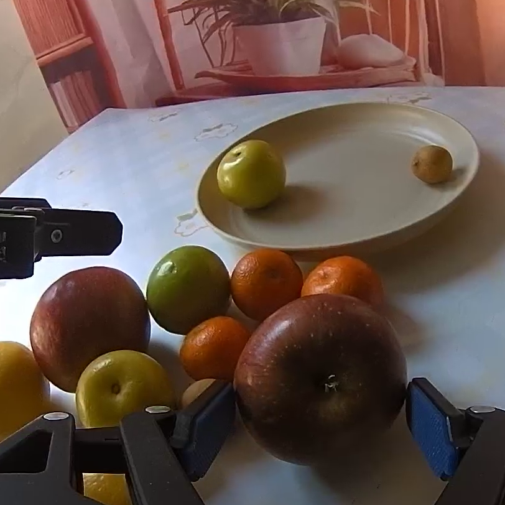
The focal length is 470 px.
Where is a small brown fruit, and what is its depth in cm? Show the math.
Location: (431, 165)
Edge pixels: (432, 144), (432, 186)
Size in pixels = 186 - 144 = 42 px
Actual size ~ 2.8 cm
Distance from the camera = focal length * actual size / size in pixels = 470 * 2.8 / 42 = 31.3 cm
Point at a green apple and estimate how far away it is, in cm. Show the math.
Location: (249, 172)
Edge pixels: (240, 142), (262, 208)
Size in pixels = sqrt((262 - 240)**2 + (208 - 142)**2) = 70 px
Actual size ~ 4.8 cm
Distance from the camera = focal length * actual size / size in pixels = 470 * 4.8 / 70 = 32.2 cm
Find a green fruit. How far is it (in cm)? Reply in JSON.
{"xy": [187, 290], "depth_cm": 22.4}
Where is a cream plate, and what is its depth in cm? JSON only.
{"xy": [359, 222], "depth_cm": 28.8}
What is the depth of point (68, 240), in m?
0.159
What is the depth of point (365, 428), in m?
0.127
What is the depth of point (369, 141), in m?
0.360
